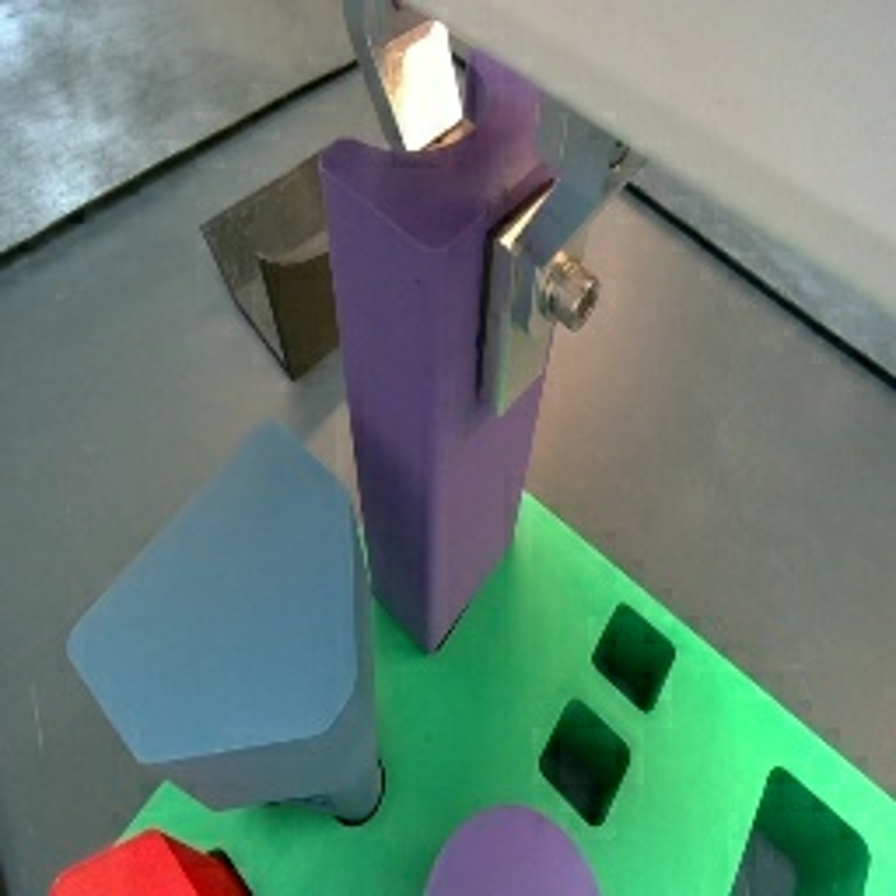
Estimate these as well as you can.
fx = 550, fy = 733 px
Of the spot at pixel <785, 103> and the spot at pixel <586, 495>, the spot at pixel <586, 495> is lower.
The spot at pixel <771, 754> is 4.9 cm above the table.
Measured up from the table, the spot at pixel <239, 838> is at 5.0 cm.
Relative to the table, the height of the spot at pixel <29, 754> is 0.0 cm.
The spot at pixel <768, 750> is 4.9 cm above the table.
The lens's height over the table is 26.9 cm.
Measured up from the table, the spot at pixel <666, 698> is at 4.9 cm.
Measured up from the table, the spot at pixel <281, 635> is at 15.2 cm.
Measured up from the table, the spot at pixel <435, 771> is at 5.0 cm.
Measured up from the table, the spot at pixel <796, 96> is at 24.0 cm.
